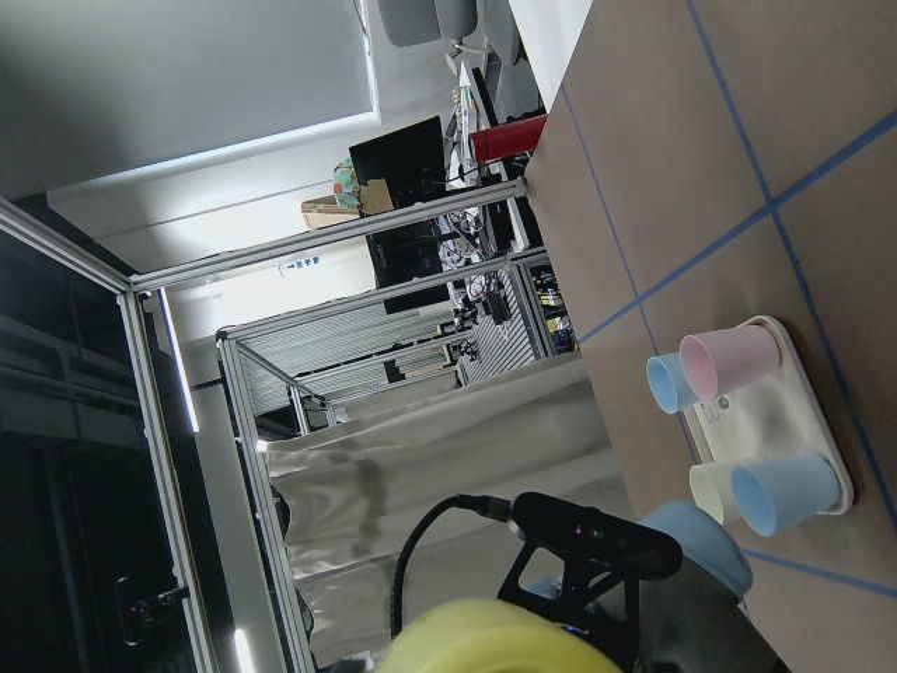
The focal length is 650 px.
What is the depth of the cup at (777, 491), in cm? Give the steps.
Real span ≈ 10.4 cm
Edge pixels: (738, 508), (831, 468)
Span in pixels = √((831 − 738)² + (508 − 468)²) = 101 px
Distance = focal length × real span ÷ span in pixels = 650 × 10.4 ÷ 101 = 66.9 cm
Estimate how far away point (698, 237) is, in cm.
80.8
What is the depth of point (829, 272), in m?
0.600
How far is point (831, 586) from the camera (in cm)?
73.4
